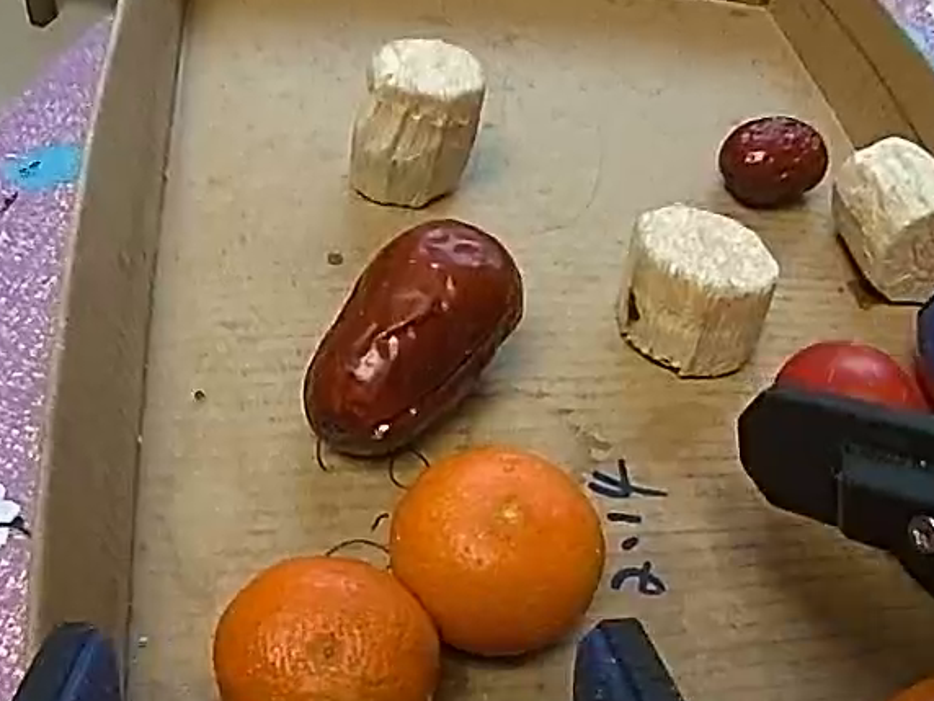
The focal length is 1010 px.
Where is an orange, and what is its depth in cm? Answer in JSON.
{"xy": [325, 665], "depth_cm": 13.2}
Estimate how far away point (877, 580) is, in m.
0.171
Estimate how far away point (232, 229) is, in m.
0.218
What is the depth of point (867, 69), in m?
0.256
